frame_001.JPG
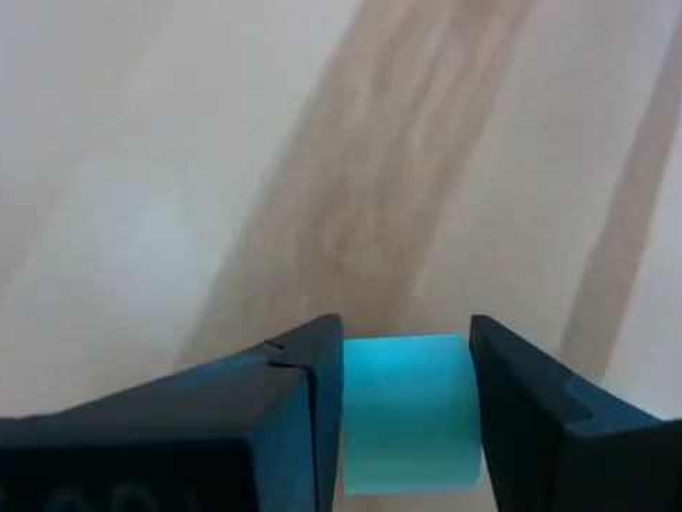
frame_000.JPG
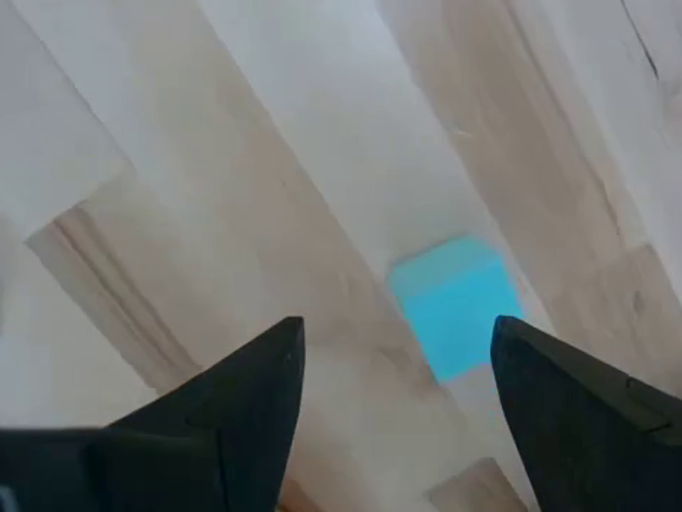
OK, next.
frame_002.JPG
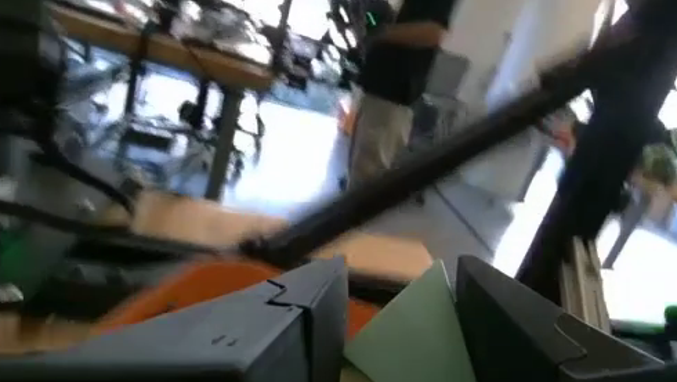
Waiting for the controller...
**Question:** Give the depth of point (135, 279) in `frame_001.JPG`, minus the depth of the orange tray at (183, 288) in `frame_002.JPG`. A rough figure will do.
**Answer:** -4 inches

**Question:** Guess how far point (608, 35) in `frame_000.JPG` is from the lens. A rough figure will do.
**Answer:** 6 inches

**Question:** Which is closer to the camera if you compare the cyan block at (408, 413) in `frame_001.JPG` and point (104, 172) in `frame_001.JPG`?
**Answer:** The cyan block at (408, 413) in `frame_001.JPG`

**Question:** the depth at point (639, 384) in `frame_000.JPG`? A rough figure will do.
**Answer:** 3 inches

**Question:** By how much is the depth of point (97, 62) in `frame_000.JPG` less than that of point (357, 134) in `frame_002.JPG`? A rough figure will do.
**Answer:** 75 inches

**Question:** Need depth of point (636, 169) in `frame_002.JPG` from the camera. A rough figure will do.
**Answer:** 10 inches

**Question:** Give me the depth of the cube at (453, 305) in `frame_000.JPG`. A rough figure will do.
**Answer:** 5 inches

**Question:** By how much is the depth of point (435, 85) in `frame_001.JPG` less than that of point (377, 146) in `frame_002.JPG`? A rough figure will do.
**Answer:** 74 inches

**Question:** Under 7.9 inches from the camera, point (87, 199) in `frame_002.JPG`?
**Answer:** No

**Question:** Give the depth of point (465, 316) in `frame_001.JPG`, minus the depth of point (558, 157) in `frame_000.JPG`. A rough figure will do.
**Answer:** -1 inch

